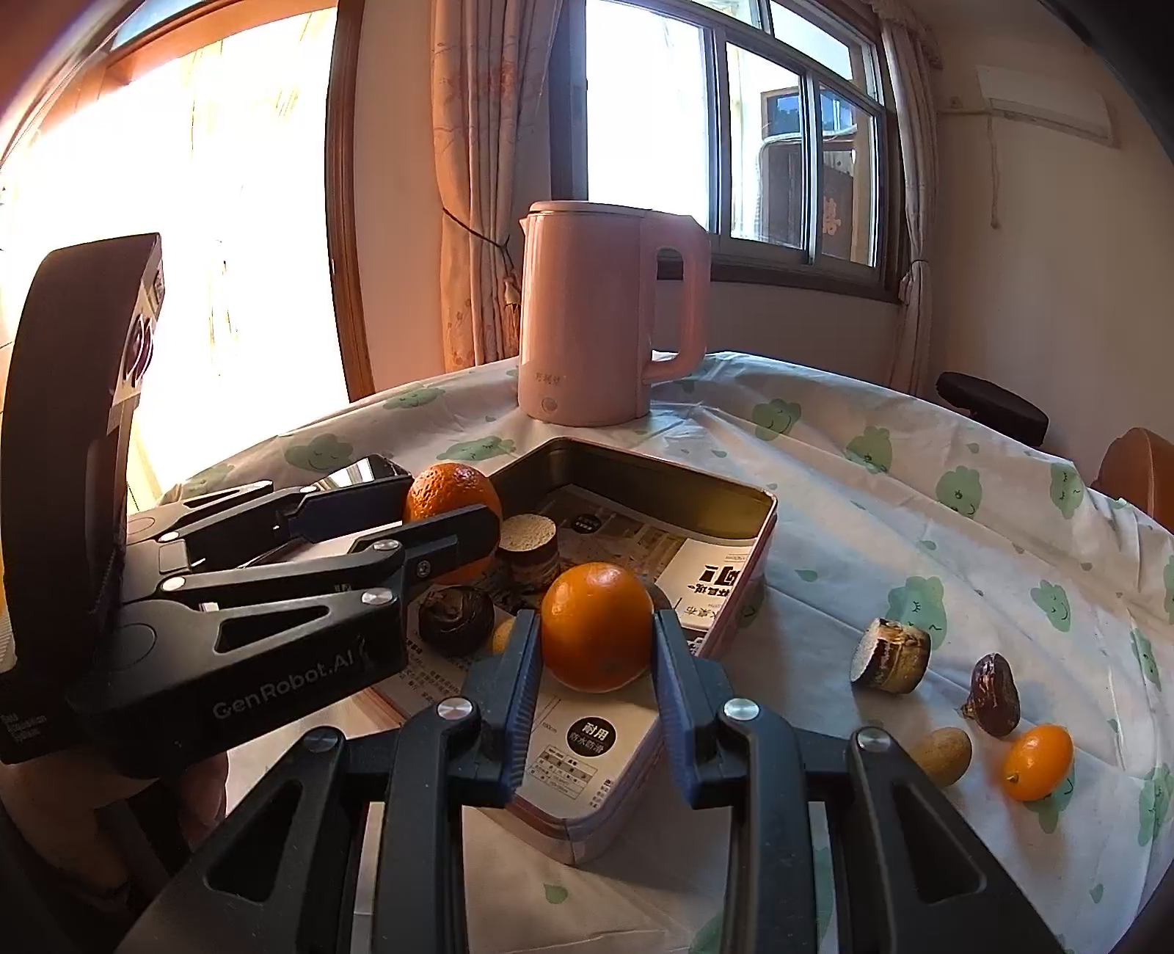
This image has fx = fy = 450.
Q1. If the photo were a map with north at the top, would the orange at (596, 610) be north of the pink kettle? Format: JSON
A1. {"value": "no"}

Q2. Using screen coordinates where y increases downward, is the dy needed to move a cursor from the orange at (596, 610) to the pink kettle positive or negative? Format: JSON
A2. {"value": "negative"}

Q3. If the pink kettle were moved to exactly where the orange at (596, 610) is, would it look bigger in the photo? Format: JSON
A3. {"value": "yes"}

